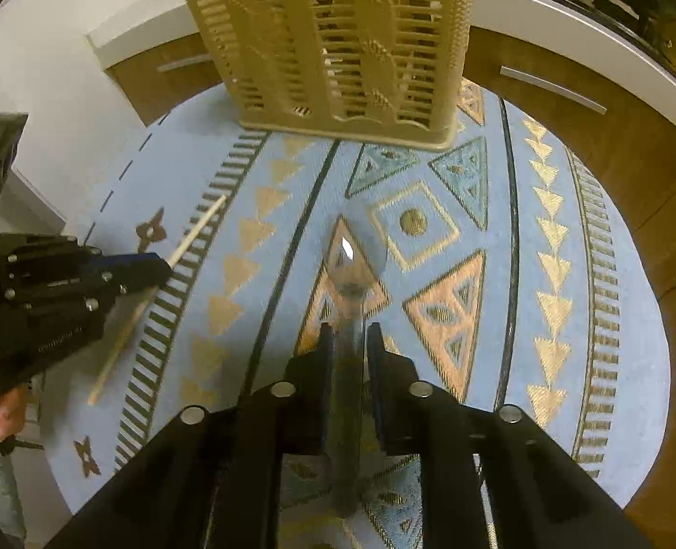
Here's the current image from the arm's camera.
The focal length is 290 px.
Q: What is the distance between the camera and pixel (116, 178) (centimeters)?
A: The camera is 24.3 centimeters from pixel (116, 178).
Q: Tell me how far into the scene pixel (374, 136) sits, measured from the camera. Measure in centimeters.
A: Pixel (374, 136) sits about 19.4 centimeters away.
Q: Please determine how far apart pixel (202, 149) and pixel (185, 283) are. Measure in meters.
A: ~0.131 meters
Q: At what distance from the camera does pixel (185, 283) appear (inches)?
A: I'd say 6.9 inches.
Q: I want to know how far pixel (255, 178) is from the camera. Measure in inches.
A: Depth: 7.9 inches.
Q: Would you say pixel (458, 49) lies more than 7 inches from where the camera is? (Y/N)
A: N
